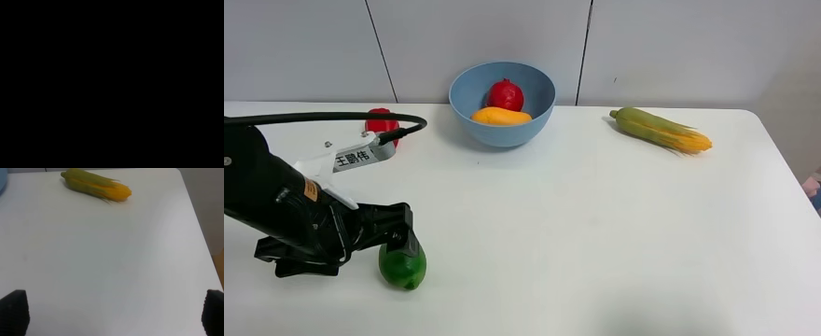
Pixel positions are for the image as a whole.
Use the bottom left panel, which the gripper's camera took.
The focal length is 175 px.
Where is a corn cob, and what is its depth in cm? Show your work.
Location: (96, 187)
Opposite edges: (60, 174), (129, 195)
Span in the image = √((129 - 60)² + (195 - 174)²) = 72 px
True span ≈ 21.0 cm
Depth = focal length × true span / span in the image = 175 × 21.0 / 72 = 51.0 cm
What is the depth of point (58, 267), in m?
0.36
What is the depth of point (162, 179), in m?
0.56
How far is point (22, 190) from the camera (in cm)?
50.3
